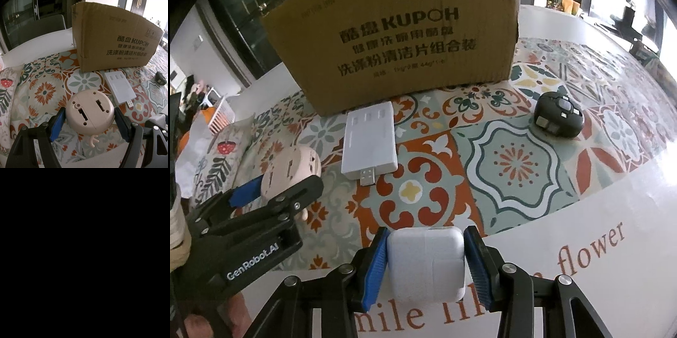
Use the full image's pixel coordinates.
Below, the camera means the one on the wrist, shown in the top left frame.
the dark chair located at (38, 29) observed depth = 38.5 centimeters
range to the cardboard box located at (111, 38) = 12.0 centimeters
camera depth of pixel (82, 155) = 9.2 centimeters
depth difference (the white flat USB hub located at (118, 87) farther than pixel (101, 106)) = 4.5 centimeters
